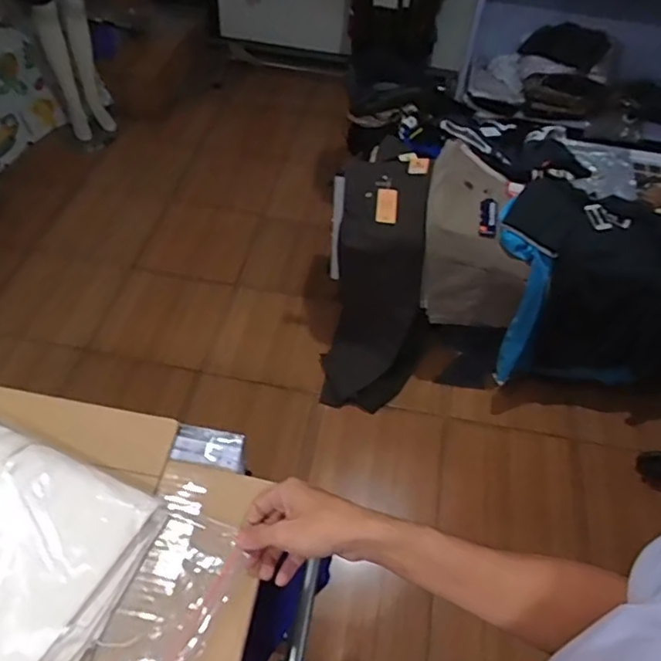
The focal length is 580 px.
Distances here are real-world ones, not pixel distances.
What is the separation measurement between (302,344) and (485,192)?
0.76 metres

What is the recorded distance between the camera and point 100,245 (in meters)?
2.13

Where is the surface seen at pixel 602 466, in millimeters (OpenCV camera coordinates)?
(824, 413, 1757)

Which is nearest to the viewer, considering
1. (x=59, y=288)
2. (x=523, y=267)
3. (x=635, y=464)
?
(x=523, y=267)

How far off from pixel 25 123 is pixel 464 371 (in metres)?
2.11

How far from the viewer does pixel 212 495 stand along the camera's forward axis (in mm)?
613

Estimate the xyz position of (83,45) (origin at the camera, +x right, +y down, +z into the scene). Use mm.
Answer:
(-989, -1141, 2325)

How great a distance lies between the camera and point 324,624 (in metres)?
1.53

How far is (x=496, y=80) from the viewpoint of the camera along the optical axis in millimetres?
2626

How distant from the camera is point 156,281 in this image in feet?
6.38

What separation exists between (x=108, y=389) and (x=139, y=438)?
131.5cm

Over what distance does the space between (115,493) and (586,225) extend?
147.9cm

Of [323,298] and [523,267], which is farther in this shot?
[323,298]

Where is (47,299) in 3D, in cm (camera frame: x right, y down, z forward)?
(-98.4, -10.9, 201.8)

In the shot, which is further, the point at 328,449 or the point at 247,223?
the point at 247,223

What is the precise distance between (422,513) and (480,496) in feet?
0.60

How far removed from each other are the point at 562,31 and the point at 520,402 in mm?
1581

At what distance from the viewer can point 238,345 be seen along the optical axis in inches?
75.30

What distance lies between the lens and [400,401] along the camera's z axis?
1.83 meters

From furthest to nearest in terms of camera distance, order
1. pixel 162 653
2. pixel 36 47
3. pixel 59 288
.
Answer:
pixel 36 47 → pixel 59 288 → pixel 162 653

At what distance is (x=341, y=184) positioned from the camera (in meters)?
1.56

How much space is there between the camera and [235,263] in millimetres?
2128

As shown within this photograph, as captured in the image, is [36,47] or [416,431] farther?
[36,47]
